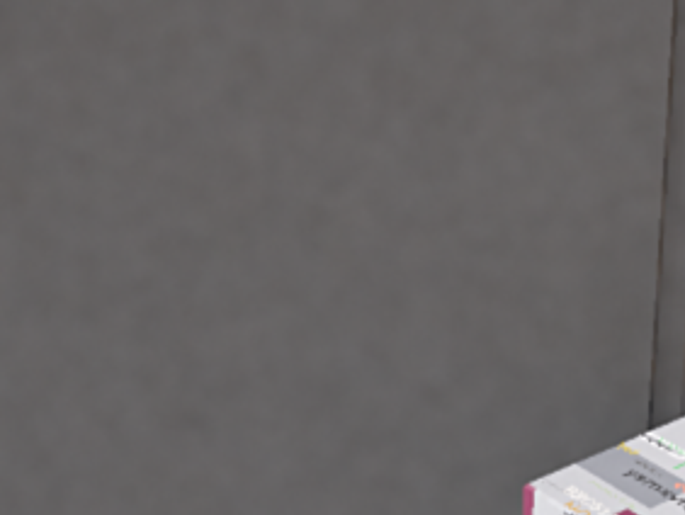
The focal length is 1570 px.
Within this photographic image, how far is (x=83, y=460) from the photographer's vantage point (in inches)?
20.56

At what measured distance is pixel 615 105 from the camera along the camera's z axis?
1.238 ft

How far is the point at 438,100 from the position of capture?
1.322 feet

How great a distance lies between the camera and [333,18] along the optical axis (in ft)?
1.35

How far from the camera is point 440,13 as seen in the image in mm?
393

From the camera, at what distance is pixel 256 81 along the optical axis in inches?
16.96

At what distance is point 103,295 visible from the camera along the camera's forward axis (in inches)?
19.32

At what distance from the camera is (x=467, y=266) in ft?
1.37
